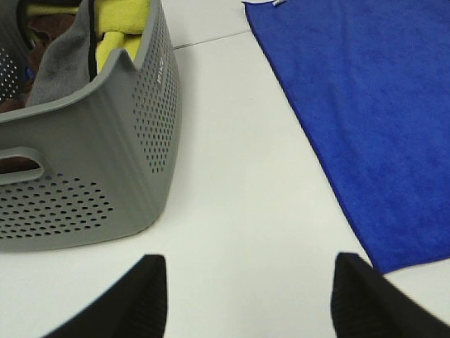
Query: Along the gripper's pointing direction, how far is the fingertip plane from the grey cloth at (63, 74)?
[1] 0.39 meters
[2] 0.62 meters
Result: [1]
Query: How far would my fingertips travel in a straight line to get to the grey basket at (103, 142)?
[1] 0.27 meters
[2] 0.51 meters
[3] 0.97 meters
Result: [1]
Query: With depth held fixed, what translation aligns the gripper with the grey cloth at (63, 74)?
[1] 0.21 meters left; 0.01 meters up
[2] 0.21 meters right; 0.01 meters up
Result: [1]
